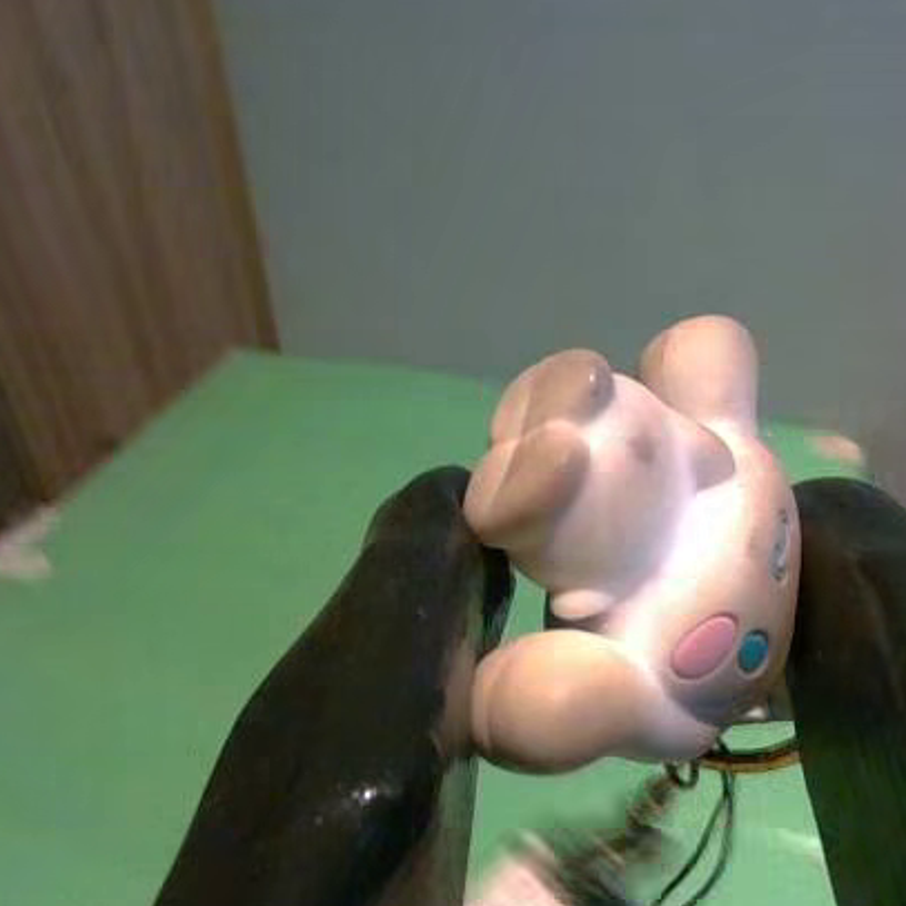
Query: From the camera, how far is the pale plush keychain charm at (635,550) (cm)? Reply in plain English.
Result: The estimated depth of the pale plush keychain charm at (635,550) from the camera is 7.6 cm.
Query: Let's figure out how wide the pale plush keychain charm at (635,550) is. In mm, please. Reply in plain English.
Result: The estimated width of the pale plush keychain charm at (635,550) is 27 mm.
